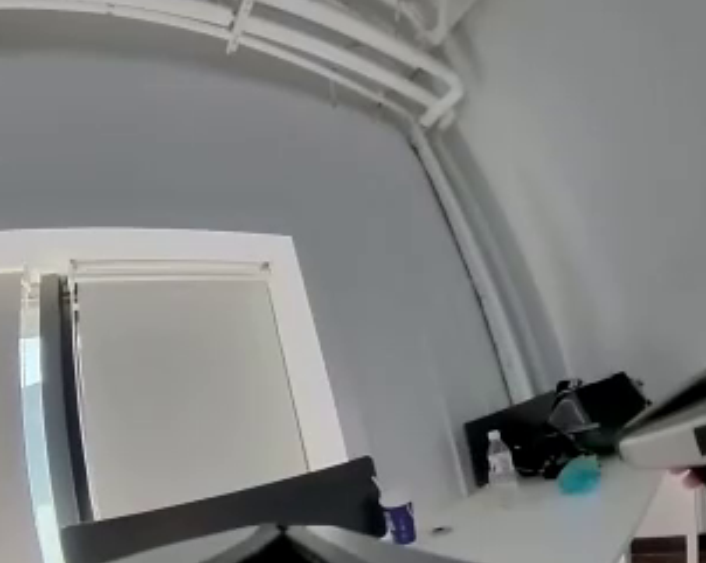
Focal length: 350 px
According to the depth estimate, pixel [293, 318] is 1.225 m from the camera.
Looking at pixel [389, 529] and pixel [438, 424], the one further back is pixel [438, 424].
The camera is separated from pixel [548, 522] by 0.696 m.
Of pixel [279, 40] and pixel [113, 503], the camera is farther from pixel [279, 40].
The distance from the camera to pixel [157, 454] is 0.823 m.
